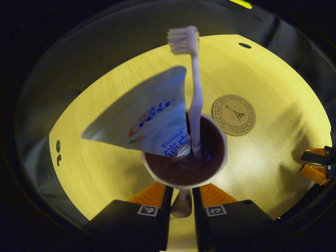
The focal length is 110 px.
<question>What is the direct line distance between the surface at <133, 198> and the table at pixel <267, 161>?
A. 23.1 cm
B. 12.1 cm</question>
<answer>A</answer>
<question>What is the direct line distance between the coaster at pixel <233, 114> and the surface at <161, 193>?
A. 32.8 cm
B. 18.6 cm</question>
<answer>B</answer>
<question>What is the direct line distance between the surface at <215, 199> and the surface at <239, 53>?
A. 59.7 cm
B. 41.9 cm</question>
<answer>B</answer>
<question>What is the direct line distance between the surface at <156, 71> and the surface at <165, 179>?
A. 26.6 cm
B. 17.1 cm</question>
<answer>A</answer>
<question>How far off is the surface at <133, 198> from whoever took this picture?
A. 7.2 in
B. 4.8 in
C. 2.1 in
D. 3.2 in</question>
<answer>D</answer>
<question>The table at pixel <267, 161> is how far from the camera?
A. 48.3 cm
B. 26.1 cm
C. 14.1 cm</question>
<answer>C</answer>
